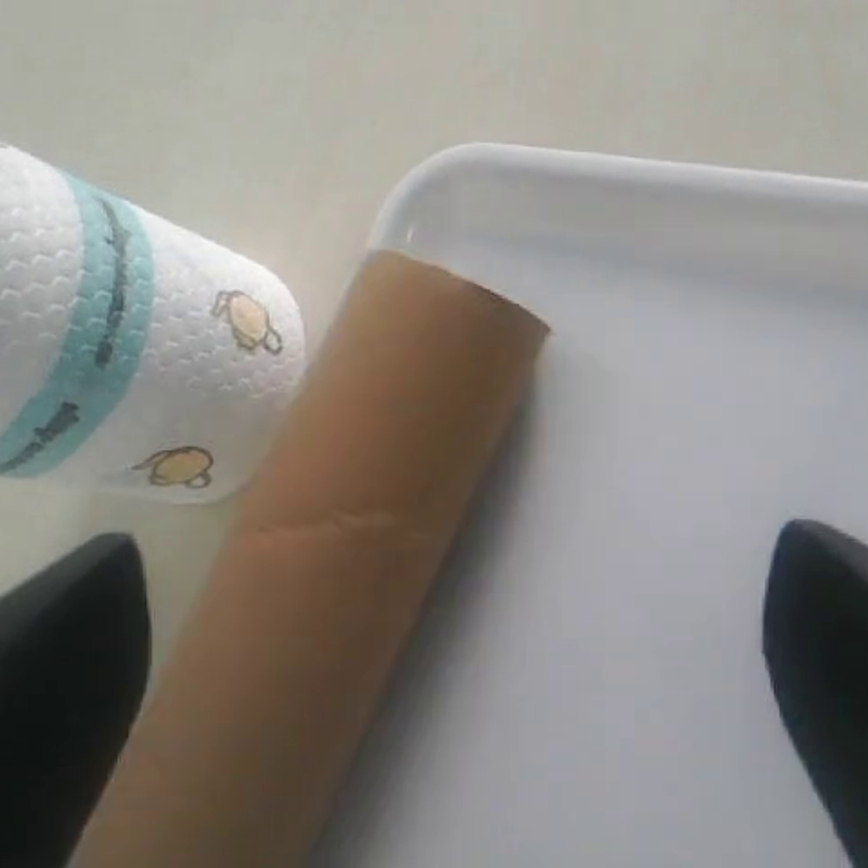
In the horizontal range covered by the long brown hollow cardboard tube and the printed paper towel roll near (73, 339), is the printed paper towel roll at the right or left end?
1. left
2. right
1
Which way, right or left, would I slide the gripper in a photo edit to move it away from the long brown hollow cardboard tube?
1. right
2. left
1
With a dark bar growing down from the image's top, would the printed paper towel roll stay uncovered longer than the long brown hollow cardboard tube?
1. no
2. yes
1
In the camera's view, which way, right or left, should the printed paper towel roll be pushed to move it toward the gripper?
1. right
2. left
1
